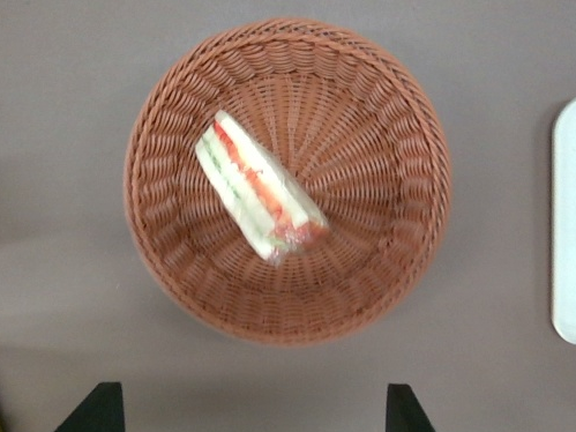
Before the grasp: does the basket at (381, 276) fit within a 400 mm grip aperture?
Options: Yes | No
Yes

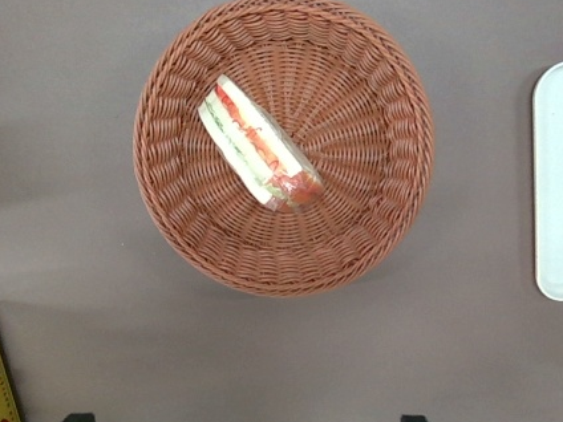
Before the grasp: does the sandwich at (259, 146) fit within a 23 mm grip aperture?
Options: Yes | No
No

